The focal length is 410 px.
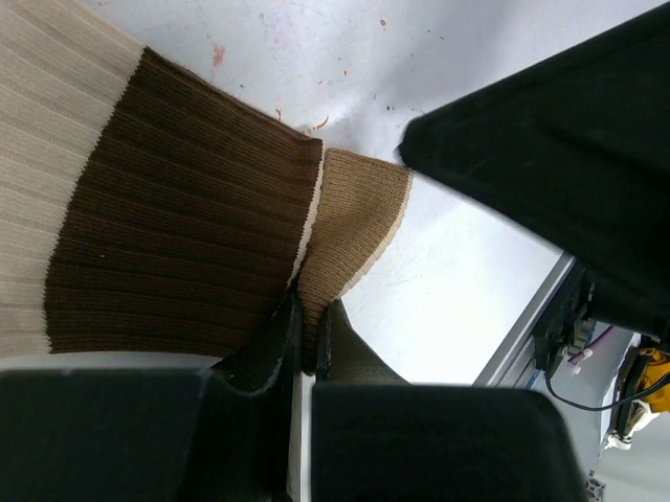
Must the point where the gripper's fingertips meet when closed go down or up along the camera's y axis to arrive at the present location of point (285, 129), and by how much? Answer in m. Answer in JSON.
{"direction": "up", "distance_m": 0.059}

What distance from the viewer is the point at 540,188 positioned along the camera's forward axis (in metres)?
0.10

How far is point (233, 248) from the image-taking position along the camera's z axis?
0.13m

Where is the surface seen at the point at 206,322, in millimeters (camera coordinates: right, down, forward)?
(-40, 22, 130)

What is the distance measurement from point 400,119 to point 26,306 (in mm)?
147

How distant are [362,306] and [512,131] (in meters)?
0.11

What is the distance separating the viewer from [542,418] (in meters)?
0.03

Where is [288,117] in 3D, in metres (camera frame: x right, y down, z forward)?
(-0.015, -0.046, 0.138)

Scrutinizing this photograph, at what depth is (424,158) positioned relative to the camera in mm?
107

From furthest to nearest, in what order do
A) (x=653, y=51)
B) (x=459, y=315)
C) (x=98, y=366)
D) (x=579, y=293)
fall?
(x=579, y=293) → (x=459, y=315) → (x=98, y=366) → (x=653, y=51)

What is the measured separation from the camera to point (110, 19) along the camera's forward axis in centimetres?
9.8

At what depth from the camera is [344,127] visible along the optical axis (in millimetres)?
155

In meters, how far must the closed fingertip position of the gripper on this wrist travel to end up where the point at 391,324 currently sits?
0.07

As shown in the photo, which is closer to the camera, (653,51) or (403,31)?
(653,51)

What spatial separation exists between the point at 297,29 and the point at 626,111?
98 millimetres

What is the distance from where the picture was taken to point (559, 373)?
1.357 feet

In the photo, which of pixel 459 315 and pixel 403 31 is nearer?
pixel 403 31

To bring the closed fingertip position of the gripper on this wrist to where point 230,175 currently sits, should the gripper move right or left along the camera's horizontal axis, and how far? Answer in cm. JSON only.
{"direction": "left", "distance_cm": 2.6}

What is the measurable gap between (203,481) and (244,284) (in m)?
0.10

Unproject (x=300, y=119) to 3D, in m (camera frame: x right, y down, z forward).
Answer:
(-0.011, -0.046, 0.141)

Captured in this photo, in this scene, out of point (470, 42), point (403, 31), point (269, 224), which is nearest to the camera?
point (269, 224)

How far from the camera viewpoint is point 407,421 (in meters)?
0.03

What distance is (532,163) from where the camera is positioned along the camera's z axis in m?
0.10

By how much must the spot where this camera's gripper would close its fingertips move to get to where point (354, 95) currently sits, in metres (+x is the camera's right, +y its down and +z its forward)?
(0.014, -0.078, 0.006)

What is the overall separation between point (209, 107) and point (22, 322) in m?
0.07

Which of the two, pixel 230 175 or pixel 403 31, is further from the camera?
pixel 403 31

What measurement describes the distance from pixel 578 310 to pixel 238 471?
0.40 meters
